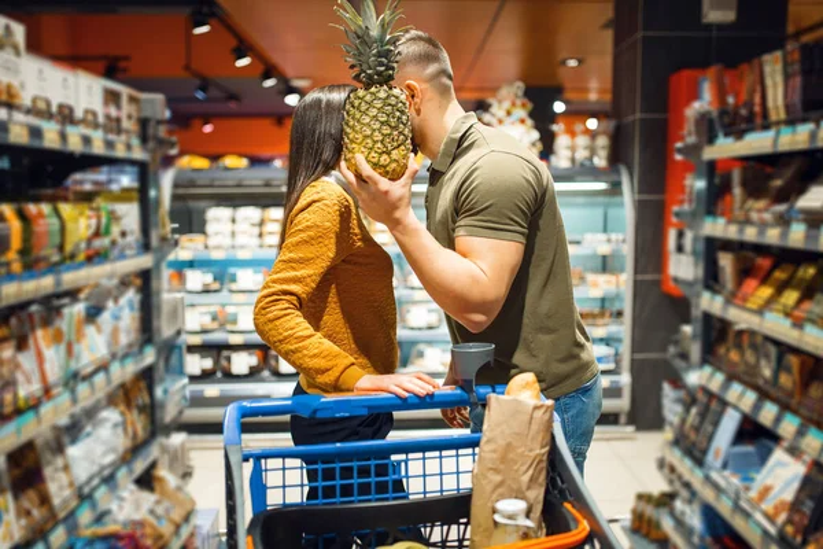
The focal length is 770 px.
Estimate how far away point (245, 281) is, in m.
5.00
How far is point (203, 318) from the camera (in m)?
4.99
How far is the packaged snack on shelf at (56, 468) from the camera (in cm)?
241.2
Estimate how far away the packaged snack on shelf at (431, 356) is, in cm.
508.2
